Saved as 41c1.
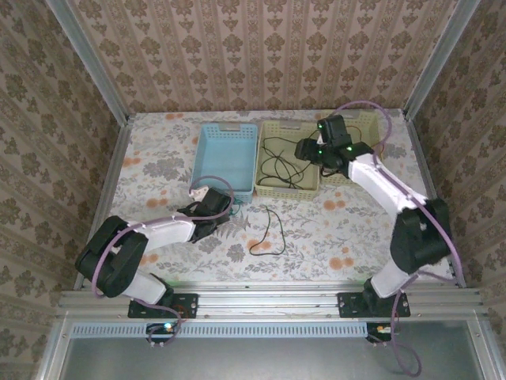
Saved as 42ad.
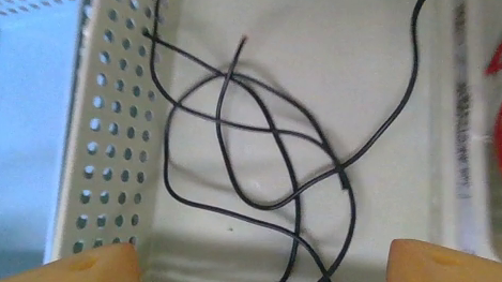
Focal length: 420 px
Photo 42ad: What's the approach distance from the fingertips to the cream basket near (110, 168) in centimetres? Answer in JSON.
{"answer_cm": 16.1}

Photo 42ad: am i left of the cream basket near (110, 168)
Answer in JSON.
{"answer": false}

